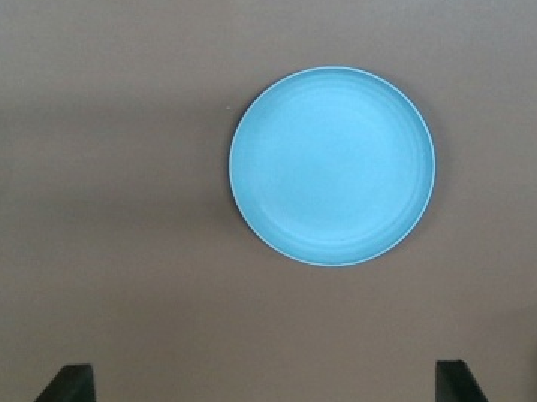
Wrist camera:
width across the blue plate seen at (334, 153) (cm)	20.0
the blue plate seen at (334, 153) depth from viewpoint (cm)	57.4
